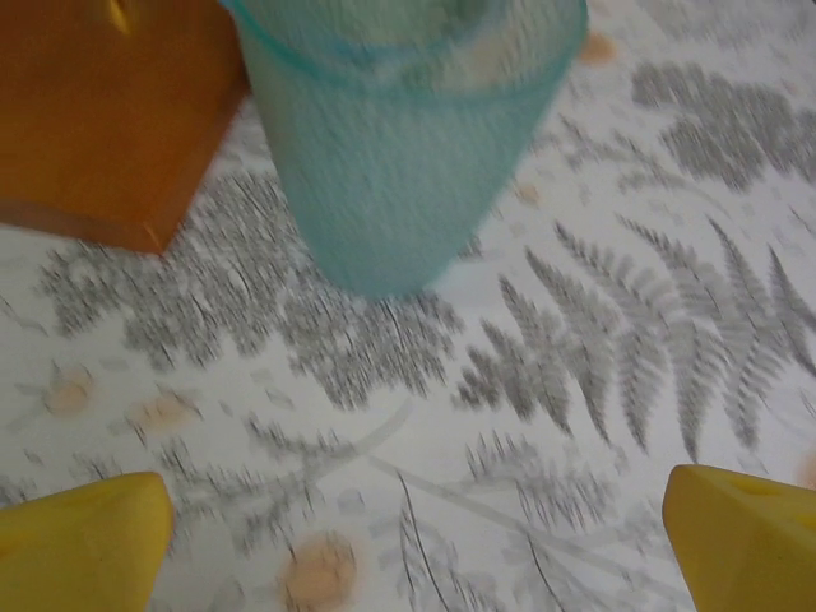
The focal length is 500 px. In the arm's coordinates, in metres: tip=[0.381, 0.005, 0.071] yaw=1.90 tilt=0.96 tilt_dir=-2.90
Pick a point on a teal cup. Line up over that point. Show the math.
Teal cup: pixel (402, 142)
Spot straight below the gripper: (393, 528)
Error right in the picture: about -0.005 m
Error up in the picture: about 0.062 m
Picture right, in the arm's axes = (cos(yaw), sin(yaw)) = (cos(1.90), sin(1.90)) = (-0.323, 0.946)
Picture up, in the arm's axes = (-sin(yaw), cos(yaw)) = (-0.946, -0.323)
Move = error right * picture right + error up * picture up = -0.005 * (-0.323, 0.946) + 0.062 * (-0.946, -0.323) = (-0.057, -0.025) m
New position = tip + move = (0.381, 0.005) + (-0.057, -0.025) = (0.324, -0.020) m
Length of the move = sqrt((-0.057)^2 + (-0.025)^2) = 0.062 m
Lined up before the move (within 0.02 m)? 0.062 >= 0.02, so no
